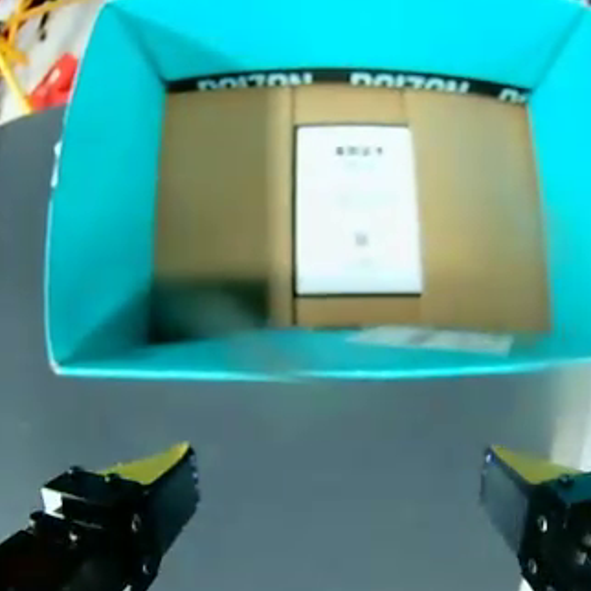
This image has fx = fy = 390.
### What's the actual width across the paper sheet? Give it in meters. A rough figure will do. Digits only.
0.11

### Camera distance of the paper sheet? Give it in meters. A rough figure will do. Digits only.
0.35

